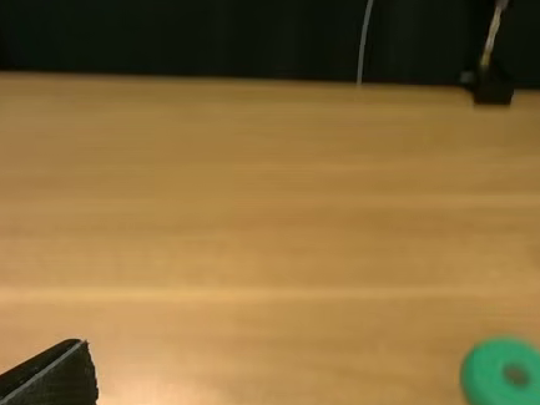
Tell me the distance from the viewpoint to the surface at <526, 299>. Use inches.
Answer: 13.0 in
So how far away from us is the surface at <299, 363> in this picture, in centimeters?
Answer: 29.3 cm
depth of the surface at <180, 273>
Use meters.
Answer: 0.353 m
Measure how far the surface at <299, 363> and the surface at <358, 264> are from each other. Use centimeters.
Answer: 9.6 cm
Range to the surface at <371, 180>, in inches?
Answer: 17.6 in
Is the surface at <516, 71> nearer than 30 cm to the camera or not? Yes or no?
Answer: no
